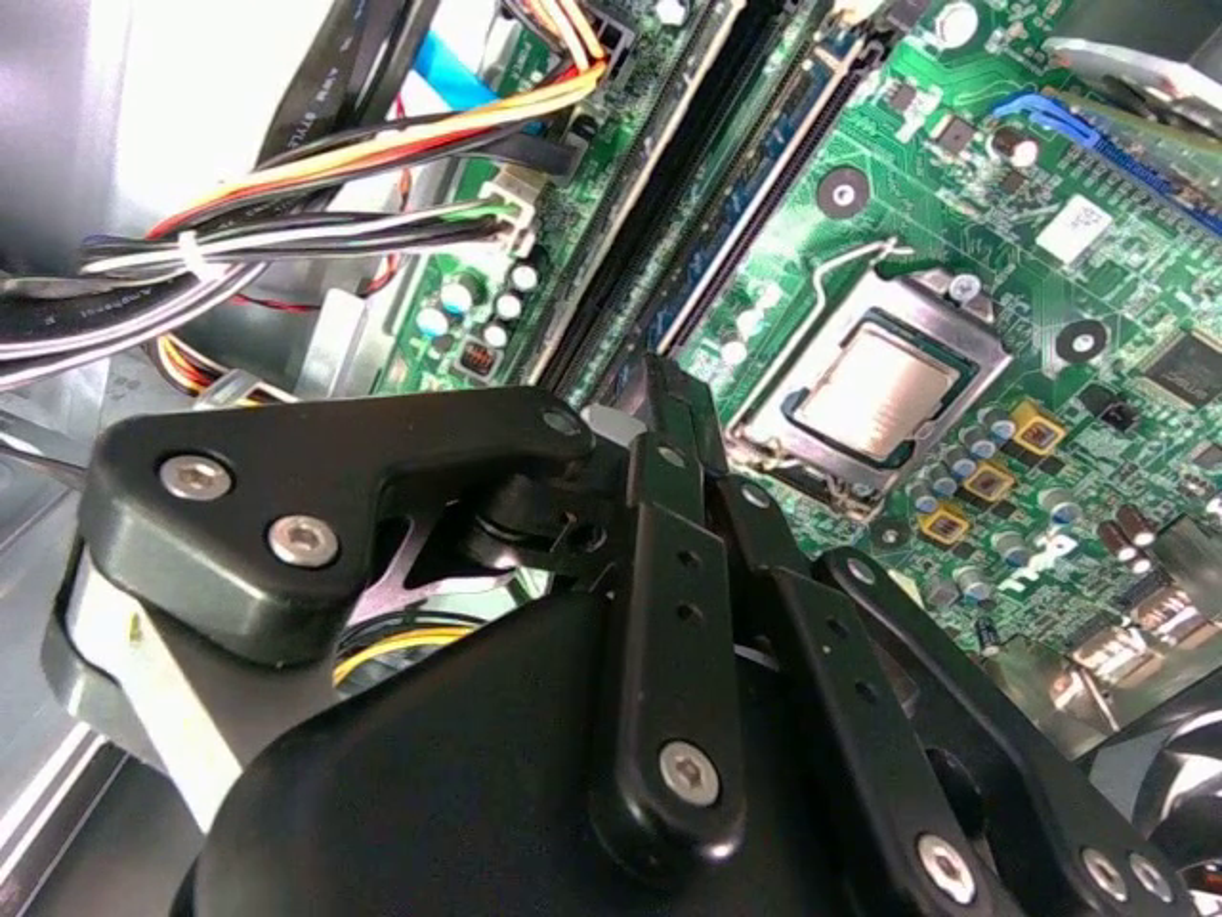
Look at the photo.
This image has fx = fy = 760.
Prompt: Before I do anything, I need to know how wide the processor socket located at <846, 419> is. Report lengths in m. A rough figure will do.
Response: 0.07

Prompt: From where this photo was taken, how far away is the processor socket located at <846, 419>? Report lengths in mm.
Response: 203

